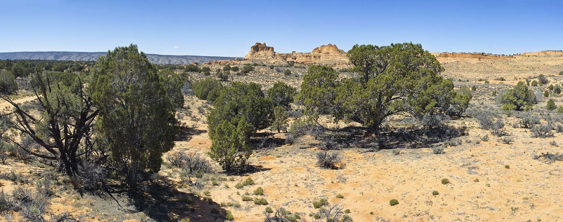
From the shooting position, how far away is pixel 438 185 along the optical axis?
1292 centimetres

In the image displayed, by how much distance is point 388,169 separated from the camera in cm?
1595

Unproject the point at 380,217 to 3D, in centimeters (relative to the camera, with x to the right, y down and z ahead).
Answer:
(366, 392, 1095)

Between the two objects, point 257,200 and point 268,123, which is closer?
point 257,200

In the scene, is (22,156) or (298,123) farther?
(298,123)

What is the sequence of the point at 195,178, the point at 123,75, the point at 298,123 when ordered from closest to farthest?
1. the point at 123,75
2. the point at 195,178
3. the point at 298,123

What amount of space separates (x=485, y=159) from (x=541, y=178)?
323cm

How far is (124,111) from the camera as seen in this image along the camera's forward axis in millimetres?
10352

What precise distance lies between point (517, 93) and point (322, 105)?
2767cm

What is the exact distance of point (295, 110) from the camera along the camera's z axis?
131 ft

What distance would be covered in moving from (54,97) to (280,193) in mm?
9846

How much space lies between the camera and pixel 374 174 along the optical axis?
15.4 m

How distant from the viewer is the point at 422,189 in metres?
12.7

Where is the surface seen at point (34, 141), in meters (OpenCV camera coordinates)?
(-12.95, 1.60, 15.58)

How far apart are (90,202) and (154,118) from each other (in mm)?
3783

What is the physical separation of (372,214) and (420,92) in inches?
450

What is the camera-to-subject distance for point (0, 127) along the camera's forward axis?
1942 centimetres

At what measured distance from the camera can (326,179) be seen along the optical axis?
1555 cm

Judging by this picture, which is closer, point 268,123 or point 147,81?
point 147,81

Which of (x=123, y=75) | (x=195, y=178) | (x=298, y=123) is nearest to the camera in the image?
(x=123, y=75)

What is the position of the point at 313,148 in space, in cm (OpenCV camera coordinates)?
(238, 283, 2219)

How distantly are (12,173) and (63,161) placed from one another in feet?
5.02

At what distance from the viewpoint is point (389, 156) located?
60.6 feet
